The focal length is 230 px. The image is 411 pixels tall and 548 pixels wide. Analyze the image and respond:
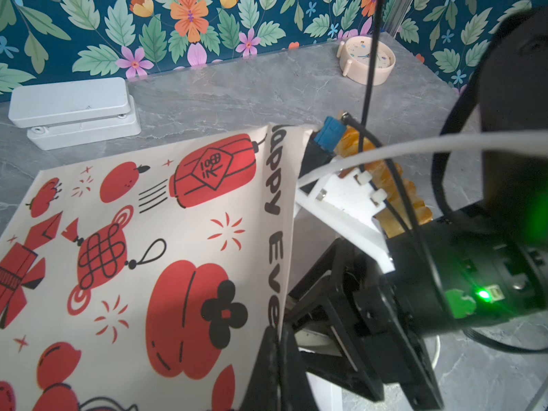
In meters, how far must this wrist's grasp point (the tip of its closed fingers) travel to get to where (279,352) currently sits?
0.02

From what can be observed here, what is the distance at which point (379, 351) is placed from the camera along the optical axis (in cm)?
10.5

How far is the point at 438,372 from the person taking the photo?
274mm

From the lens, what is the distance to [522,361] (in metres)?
0.29

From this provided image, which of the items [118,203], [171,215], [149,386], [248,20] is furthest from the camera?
[248,20]

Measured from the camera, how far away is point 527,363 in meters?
0.29

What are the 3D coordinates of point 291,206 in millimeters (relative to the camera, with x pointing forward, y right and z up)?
(114, 9, -1)

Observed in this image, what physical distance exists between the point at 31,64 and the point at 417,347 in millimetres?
620

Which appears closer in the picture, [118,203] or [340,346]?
[340,346]

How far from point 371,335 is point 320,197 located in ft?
0.23

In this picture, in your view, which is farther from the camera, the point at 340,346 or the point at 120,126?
the point at 120,126

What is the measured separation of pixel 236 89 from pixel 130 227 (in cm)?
38.7

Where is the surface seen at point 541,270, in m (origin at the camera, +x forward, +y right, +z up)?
(0.092, 0.112, -0.025)

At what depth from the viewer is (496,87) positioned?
0.211 ft

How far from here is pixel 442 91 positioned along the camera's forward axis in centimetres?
56.4

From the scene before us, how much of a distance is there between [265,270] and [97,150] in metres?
0.39

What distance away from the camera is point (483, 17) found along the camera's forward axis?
52.9 centimetres

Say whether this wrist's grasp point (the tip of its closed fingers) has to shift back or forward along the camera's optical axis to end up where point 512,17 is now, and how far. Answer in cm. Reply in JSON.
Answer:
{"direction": "back", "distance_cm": 2.2}

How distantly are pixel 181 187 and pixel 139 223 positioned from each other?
0.04 metres

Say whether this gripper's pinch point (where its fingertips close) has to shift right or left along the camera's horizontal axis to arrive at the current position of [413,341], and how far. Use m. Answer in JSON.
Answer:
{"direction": "right", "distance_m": 0.068}

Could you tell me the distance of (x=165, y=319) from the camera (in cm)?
12.8

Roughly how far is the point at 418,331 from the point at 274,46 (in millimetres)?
635

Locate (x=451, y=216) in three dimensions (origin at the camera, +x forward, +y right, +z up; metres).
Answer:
(0.115, 0.092, -0.005)

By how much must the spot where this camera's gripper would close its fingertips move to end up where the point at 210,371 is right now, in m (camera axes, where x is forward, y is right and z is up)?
(0.014, -0.032, -0.020)

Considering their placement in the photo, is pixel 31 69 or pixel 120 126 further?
pixel 31 69

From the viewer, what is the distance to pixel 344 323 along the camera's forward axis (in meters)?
0.11

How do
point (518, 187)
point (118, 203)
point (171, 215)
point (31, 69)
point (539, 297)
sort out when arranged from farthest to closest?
point (31, 69)
point (118, 203)
point (171, 215)
point (539, 297)
point (518, 187)
